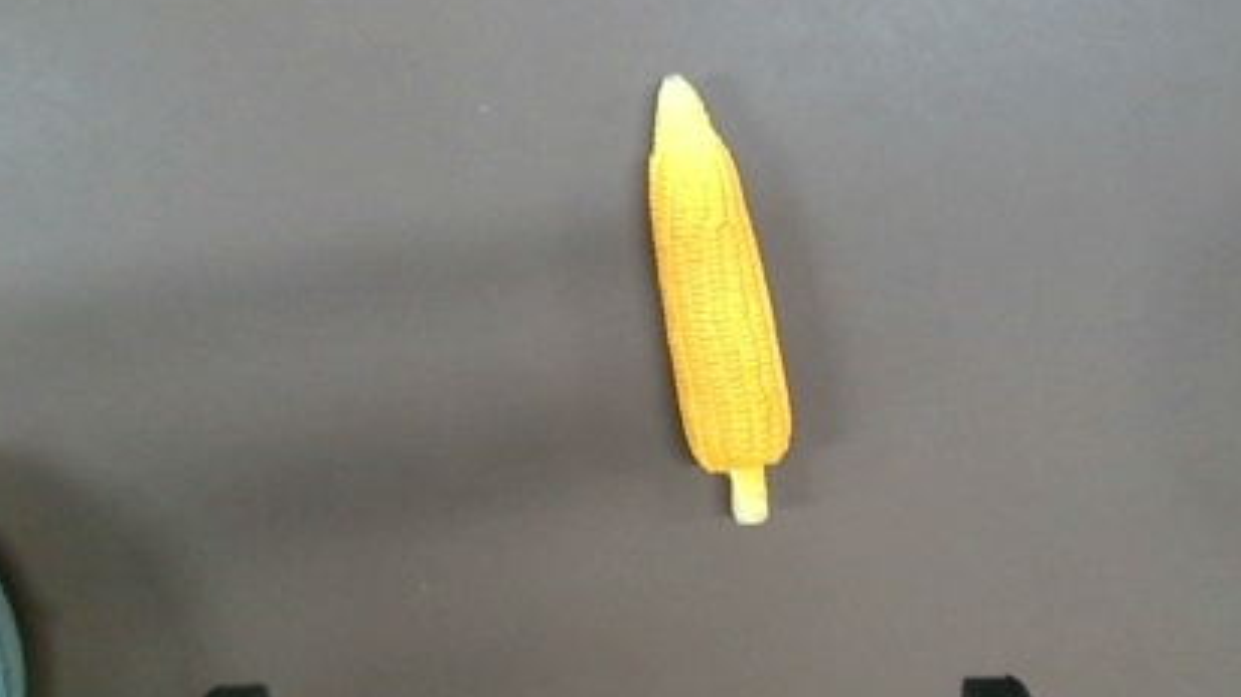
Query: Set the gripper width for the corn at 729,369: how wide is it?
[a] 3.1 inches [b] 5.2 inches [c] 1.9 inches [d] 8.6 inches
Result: c
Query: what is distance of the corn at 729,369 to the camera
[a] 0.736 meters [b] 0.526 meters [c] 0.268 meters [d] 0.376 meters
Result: b
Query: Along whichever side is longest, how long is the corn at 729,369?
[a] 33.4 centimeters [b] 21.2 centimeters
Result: b
